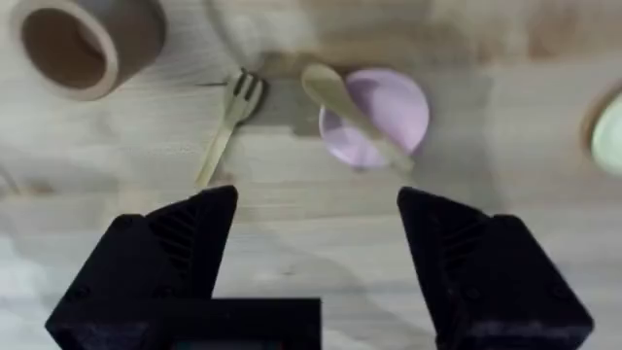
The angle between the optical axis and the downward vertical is 35 degrees.
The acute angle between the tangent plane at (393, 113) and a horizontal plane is 3 degrees.
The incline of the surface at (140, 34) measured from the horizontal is 87 degrees.
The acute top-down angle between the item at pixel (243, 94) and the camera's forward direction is 20 degrees.
